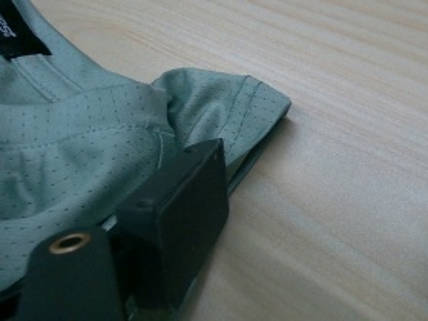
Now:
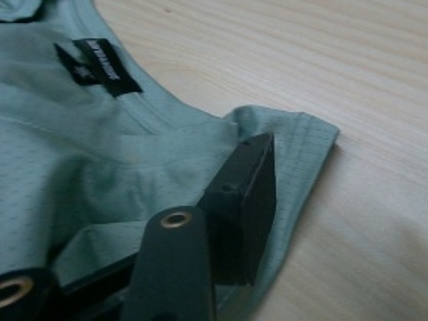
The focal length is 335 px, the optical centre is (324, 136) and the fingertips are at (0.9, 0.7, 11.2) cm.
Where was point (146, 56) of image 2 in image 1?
[58, 10]
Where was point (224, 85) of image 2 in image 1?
[155, 45]
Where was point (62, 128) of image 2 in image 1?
out of view
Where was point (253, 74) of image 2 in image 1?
[193, 33]
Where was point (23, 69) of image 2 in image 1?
out of view
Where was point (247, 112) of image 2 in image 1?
[181, 77]
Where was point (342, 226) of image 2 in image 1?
[297, 214]
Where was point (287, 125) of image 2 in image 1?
[228, 89]
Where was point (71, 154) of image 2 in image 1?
out of view
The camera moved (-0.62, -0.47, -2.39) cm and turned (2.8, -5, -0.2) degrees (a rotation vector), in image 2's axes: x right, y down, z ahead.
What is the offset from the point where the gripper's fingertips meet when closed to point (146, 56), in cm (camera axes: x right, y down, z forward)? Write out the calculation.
Same point in image 1: (58, 10)
Lens distortion: small
Without the rotation = (58, 10) rotated by (-2.8, 5, 0.2) degrees = (107, 35)
Disparity in x = 107 - 146 = -39 px
Pixels from centre = 107 - 324 = -217 px
Depth = (focal length · move right - pixels from centre · move ahead) / disparity = (335 · (-0.62) - (-217) · (-2.39)) / (-39) = (-207.7 - 518.63) / (-39) = -726.33 / (-39) = 18.6 cm
Right of the camera = (x - centre x) · depth / focal length = (146 - 324) · 18.6 / 335 = -9.9 cm
Down from the camera = (y - centre y) · depth / focal length = (56 - 136) · 18.6 / 335 = -4.4 cm
From the fingertips = (right, down, depth) - fingertips = (-9.9, -4.4, 18.6) - (0.9, 0.7, 11.2) = (-10.8, -5.1, 7.4) cm
Is that point where the fingertips would close? no
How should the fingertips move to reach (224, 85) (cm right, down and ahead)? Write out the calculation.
Same point in image 1: (155, 45)
Lens distortion: small
Without the rotation = (155, 45) rotated by (-2.8, 5, 0.2) degrees = (192, 65)
Disparity in x = 192 - 224 = -32 px
Pixels from centre = 192 - 324 = -132 px
Depth = (focal length · move right - pixels from centre · move ahead) / disparity = (335 · (-0.62) - (-132) · (-2.39)) / (-32) = (-207.7 - 315.48) / (-32) = -523.18 / (-32) = 16.3 cm
Right of the camera = (x - centre x) · depth / focal length = (224 - 324) · 16.3 / 335 = -4.9 cm
Down from the camera = (y - centre y) · depth / focal length = (85 - 136) · 16.3 / 335 = -2.5 cm
From the fingertips = (right, down, depth) - fingertips = (-4.9, -2.5, 16.3) - (0.9, 0.7, 11.2) = (-5.8, -3.2, 5.1) cm
Is that point where the fingertips would close? no
